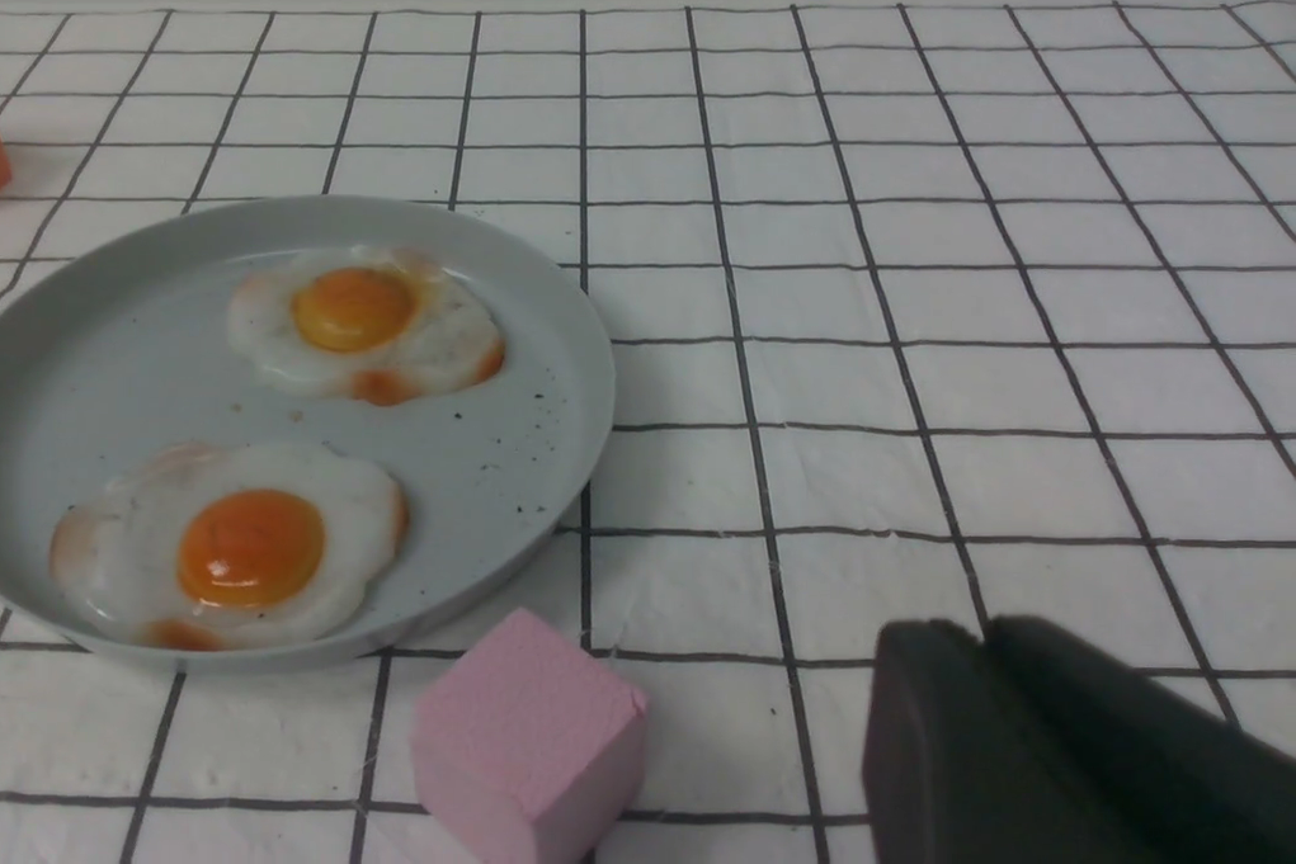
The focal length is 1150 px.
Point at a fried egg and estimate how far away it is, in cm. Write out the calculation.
Position in the image: (226, 548)
Edges: (50, 546), (399, 546)
Apparent size = 399 - 50 = 349 px
Physical size ~ 9.0 cm
Distance from the camera = focal length * physical size / apparent size = 1150 * 9.0 / 349 = 29.7 cm
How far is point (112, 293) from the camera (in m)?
0.366
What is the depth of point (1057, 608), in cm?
27.9
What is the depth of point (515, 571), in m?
0.289
